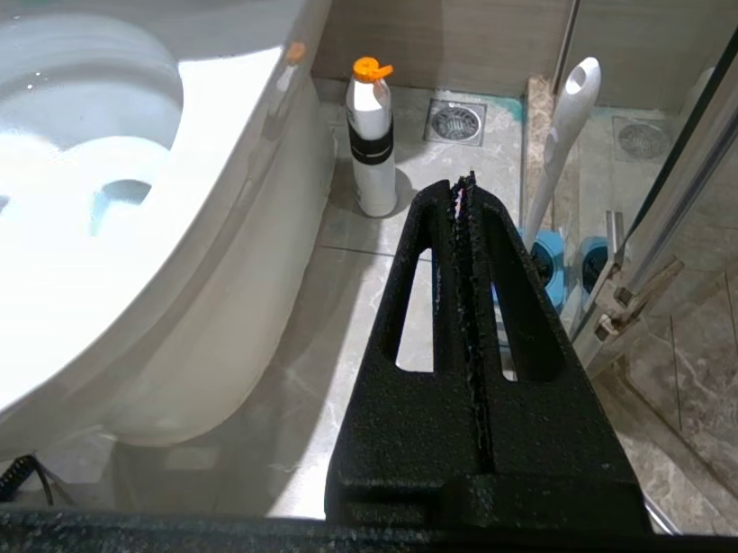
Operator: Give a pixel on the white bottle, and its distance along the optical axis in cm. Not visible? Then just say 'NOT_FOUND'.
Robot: (x=373, y=139), 73.4 centimetres
